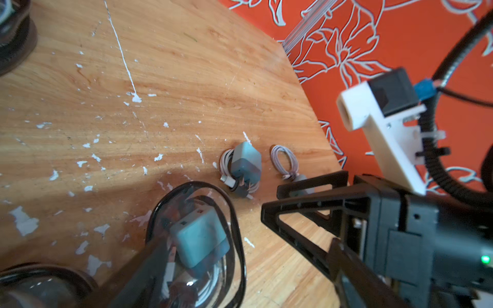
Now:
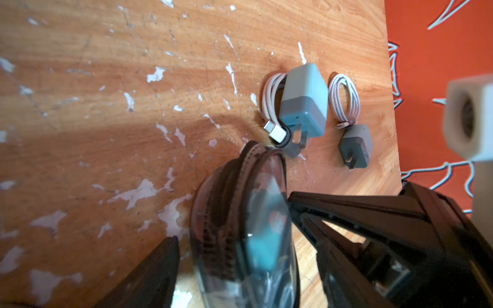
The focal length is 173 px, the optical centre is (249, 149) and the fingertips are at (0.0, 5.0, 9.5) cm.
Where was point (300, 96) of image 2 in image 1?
[239, 158]
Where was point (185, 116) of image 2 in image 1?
[173, 176]
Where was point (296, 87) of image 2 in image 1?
[237, 154]
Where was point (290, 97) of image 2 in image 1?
[235, 160]
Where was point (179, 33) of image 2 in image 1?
[171, 137]
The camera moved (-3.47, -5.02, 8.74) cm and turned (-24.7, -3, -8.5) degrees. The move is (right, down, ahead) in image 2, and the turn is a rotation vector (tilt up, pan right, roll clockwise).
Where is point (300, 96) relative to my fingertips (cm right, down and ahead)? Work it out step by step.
Match in image 1: (239, 158)
Lens distortion: small
With the camera's turn undone = (239, 158) rotated by (24.7, 3, 8.5) degrees = (252, 79)
Parallax in x = 252 - 300 = -48 px
Pixels from centre = 252 - 249 = 3 px
Depth = (focal length * move right - pixels from centre * move ahead) / parallax = (173 * (-3.47) - 3 * 8.74) / (-48) = (-600.31 - 26.22) / (-48) = -626.53 / (-48) = 13.1 cm
Right of the camera ~ 3.8 cm
Down from the camera ~ -3.7 cm
Offset = (right, down, depth) - fingertips = (3.8, -3.7, 13.1) - (0.0, 5.0, 9.5) = (3.8, -8.7, 3.6) cm
Between the fingers? no
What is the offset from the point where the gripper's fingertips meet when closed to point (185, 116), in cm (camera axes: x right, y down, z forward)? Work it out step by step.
Match in image 1: (173, 176)
Lens distortion: small, but non-square pixels can throw off triangulation
Estimated depth ~ 10.8 cm
Right of the camera ~ -4.0 cm
Down from the camera ~ -1.9 cm
Offset = (right, down, depth) - fingertips = (-4.0, -1.9, 10.8) - (0.0, 5.0, 9.5) = (-4.0, -6.9, 1.3) cm
Between the fingers? no
